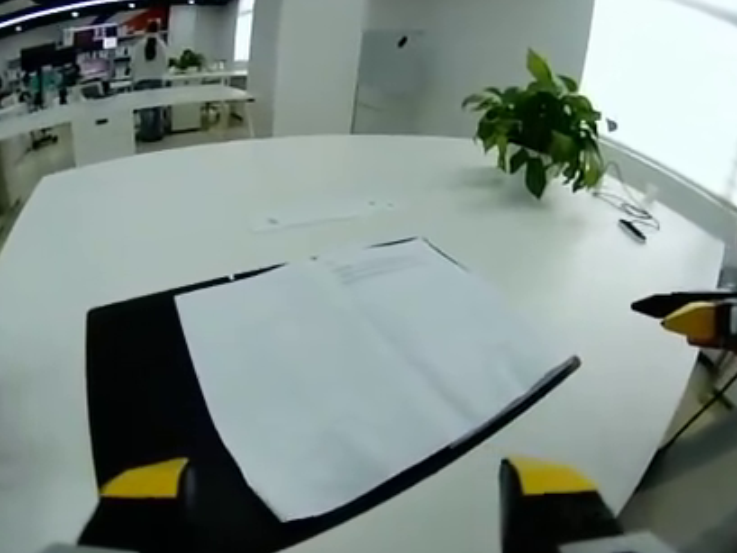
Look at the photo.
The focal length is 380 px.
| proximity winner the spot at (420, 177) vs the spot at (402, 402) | the spot at (402, 402) |
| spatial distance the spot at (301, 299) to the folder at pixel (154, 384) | 18.8 cm |
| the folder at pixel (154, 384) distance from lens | 29.3 cm |
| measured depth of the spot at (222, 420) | 27.7 cm |
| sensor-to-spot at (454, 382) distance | 33.8 cm |
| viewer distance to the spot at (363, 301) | 43.0 cm |
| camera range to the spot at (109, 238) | 49.2 cm |
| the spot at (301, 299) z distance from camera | 42.2 cm |
